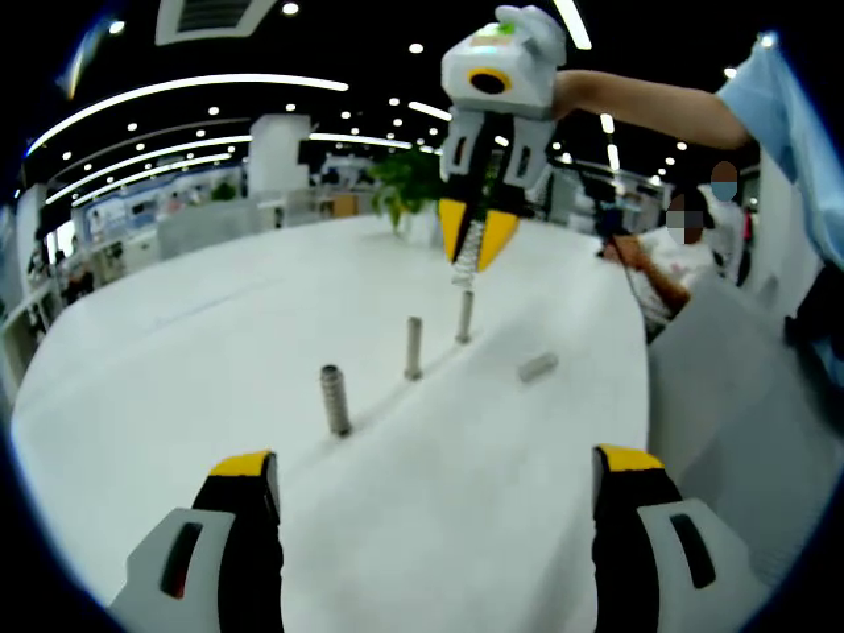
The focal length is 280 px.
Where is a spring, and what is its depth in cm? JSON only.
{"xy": [467, 260], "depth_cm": 20.8}
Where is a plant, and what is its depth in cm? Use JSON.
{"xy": [409, 174], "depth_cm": 62.5}
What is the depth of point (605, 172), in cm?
405.1
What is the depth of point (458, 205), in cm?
19.4
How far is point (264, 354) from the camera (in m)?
0.26
